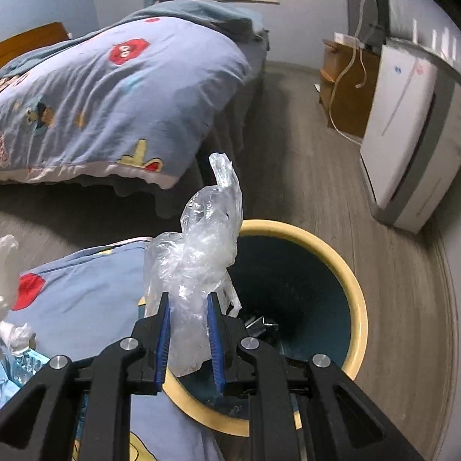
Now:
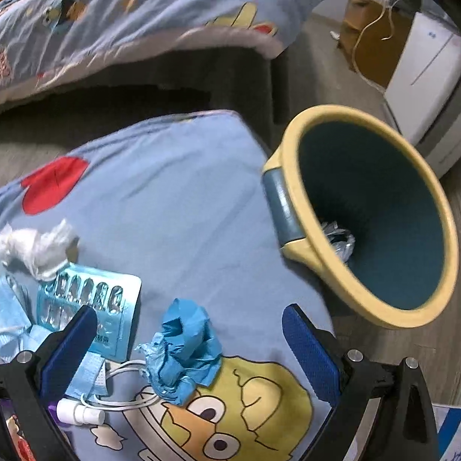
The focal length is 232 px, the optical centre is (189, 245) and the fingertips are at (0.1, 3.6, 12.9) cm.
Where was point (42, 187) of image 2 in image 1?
[18, 293]
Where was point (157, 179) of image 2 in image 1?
[81, 302]
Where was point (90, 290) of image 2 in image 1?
[38, 367]
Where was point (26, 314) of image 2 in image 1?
[5, 373]
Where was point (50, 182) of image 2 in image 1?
[22, 290]
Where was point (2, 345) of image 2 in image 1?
out of view
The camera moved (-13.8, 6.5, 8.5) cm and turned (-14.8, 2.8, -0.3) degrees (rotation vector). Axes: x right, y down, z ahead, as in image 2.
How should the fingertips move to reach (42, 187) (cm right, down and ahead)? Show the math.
Match in image 1: (18, 293)
Lens distortion: too large to triangulate
Estimated depth ≈ 21.4 cm
Right of the camera ≈ -16.3 cm
Down from the camera ≈ -6.4 cm
From the fingertips = (right, down, depth) - fingertips = (-16.3, -6.4, 21.4) - (0.1, 3.6, 12.9) = (-16.4, -10.0, 8.5) cm
Between the fingers? no
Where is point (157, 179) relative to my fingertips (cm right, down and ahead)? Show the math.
Match in image 1: (81, 302)
Lens distortion: too large to triangulate
Estimated depth ≈ 20.9 cm
Right of the camera ≈ -3.0 cm
Down from the camera ≈ -6.1 cm
From the fingertips = (right, down, depth) - fingertips = (-3.0, -6.1, 20.9) - (0.1, 3.6, 12.9) = (-3.1, -9.7, 8.0) cm
Between the fingers? no
